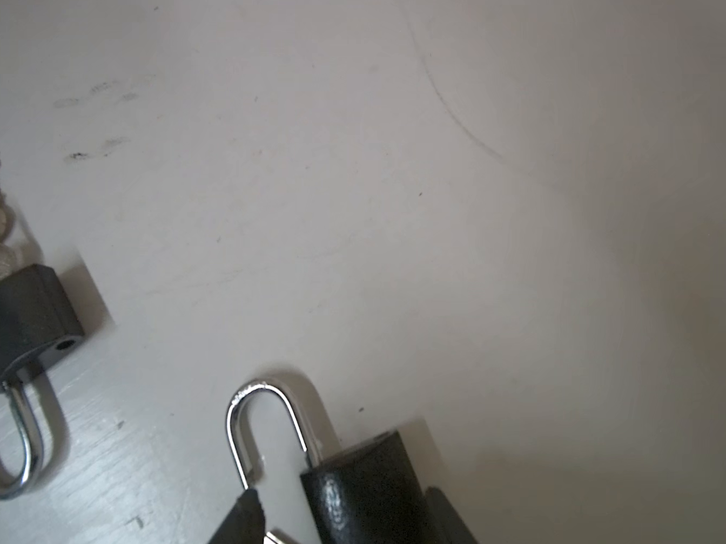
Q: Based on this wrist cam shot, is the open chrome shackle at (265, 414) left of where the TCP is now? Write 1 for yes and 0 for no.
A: 1
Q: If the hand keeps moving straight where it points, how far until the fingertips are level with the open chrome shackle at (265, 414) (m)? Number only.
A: 0.031
